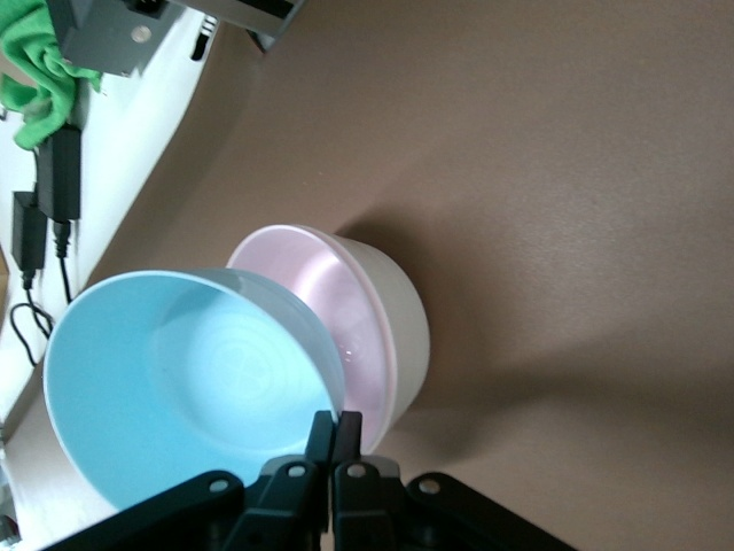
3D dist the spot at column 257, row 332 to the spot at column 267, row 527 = 10.5 cm.
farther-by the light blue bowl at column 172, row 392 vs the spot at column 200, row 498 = 9.2 cm.
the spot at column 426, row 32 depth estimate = 20.8 cm.
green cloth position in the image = column 34, row 69
